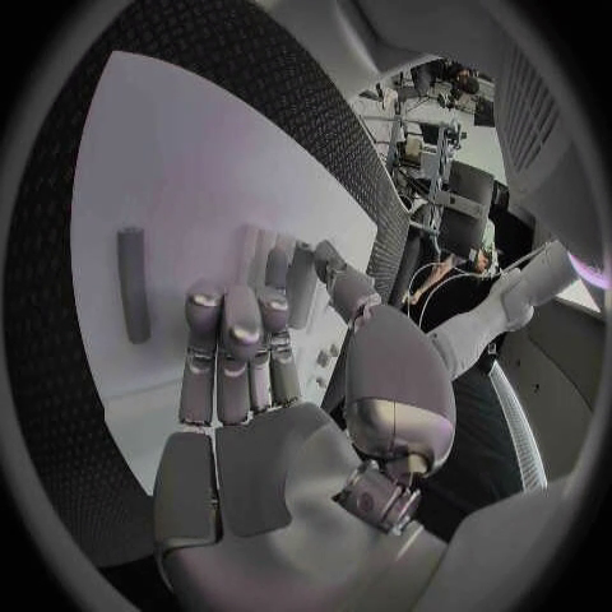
From the camera's viewpoint, the farther of the point at (x=332, y=193) and the point at (x=228, y=139) is the point at (x=332, y=193).
The distance from the camera to the board seen at (x=193, y=167) is 7.6cm.
The distance between the lens and the point at (x=295, y=182) is 13.5cm.
The camera depth at the point at (x=205, y=147) is 7.6cm.
The point at (x=337, y=213) sits 19.4cm from the camera.
In camera coordinates, the point at (x=231, y=258) has a depth of 11.7cm.
